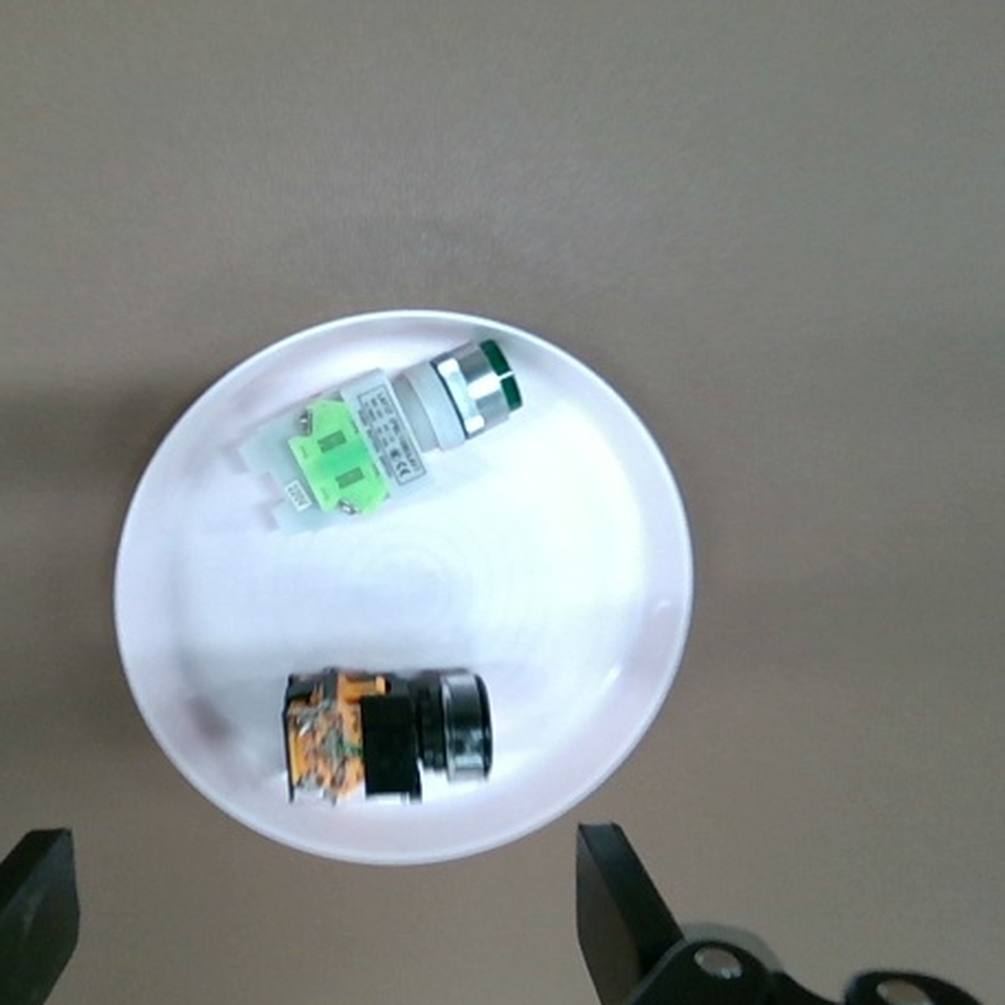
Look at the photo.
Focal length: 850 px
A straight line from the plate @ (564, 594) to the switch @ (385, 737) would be 7.9 centimeters long.
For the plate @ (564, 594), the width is 18.4 centimeters.
